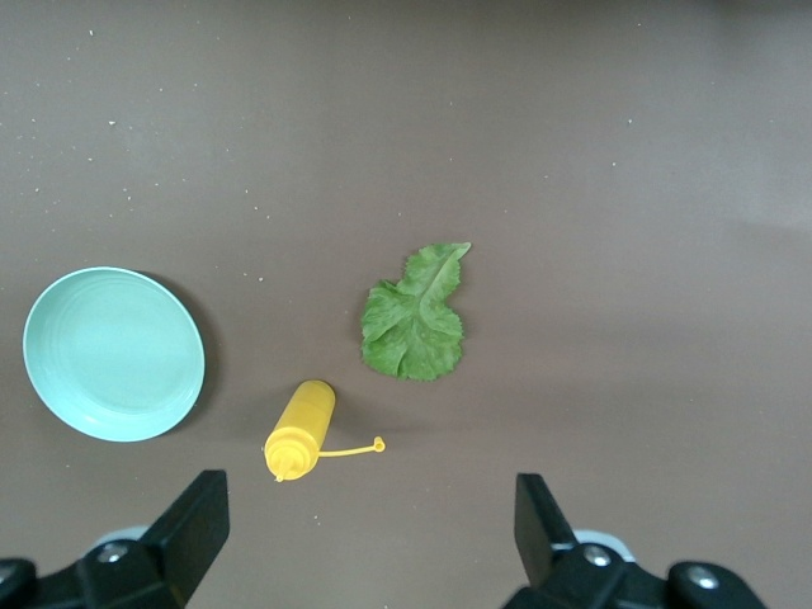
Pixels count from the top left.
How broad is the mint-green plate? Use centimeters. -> ~19.8 cm
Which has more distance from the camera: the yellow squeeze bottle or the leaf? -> the leaf
